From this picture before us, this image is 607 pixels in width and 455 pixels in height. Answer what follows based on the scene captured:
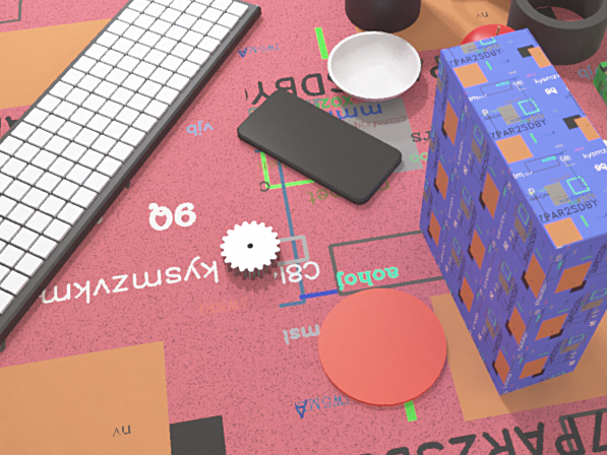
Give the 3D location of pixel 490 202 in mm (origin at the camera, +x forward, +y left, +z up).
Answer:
(528, -121, 16)

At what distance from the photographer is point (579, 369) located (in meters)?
0.63

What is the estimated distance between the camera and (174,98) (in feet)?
2.59

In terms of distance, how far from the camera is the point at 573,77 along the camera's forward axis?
804mm

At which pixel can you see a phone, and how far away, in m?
[320,146], 0.758 m

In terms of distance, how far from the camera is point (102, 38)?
0.84 metres

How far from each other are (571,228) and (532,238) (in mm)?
27

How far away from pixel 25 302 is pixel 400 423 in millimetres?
314

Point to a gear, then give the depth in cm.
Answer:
(250, 251), 68.9 cm

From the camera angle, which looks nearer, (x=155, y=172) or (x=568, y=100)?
(x=568, y=100)

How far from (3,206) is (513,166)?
45.3 cm

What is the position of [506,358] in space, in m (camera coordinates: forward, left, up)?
(0.582, -0.145, -0.093)

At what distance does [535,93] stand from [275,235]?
0.870 feet

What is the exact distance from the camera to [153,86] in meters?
0.80

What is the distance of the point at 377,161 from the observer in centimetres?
74.5

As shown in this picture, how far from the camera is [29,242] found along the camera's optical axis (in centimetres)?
70.3

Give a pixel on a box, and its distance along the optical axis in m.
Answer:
(524,209), 0.478 m

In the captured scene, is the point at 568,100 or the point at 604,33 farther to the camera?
the point at 604,33

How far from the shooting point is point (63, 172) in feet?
2.44
